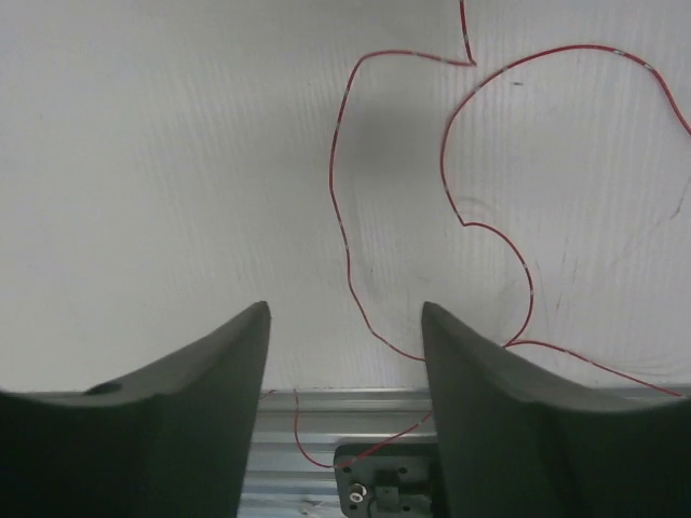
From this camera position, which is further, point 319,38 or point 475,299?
point 475,299

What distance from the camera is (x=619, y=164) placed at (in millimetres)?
210

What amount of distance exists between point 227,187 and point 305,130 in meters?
0.056

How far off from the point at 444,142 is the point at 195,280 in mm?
170

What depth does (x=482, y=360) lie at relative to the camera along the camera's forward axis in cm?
9.1

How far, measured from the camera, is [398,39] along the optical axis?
199 mm

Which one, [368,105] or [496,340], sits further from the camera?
[496,340]

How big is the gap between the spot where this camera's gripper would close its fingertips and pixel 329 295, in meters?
0.110

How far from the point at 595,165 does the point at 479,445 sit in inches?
7.26

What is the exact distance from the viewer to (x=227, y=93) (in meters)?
0.218

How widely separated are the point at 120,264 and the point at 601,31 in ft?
0.959

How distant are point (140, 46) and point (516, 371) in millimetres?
232

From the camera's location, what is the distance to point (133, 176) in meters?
0.243

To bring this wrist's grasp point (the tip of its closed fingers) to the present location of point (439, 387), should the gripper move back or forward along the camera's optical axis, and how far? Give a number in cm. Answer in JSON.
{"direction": "back", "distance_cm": 3.1}

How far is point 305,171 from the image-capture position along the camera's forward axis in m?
0.230

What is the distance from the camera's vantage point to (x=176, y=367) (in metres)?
0.087

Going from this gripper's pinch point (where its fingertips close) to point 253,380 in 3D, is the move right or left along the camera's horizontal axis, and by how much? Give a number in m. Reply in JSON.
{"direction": "left", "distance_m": 0.026}

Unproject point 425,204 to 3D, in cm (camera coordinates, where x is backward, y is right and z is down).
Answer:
(-23.0, 4.3, -3.3)

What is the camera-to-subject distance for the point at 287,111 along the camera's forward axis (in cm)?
21.8

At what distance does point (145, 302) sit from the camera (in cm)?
27.8

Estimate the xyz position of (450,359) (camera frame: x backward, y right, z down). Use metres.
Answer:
(-0.105, 0.026, 0.024)

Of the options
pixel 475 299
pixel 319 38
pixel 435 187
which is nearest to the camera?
pixel 319 38

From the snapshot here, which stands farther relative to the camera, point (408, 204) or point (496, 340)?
point (496, 340)

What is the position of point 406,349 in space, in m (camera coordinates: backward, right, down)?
(-0.269, 0.038, 0.054)

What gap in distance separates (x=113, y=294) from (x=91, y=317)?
0.097ft

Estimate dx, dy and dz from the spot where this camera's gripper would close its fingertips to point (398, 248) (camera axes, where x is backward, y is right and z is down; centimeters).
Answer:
(-9.3, 3.1, -2.7)

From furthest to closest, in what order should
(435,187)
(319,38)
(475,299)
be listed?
(475,299)
(435,187)
(319,38)
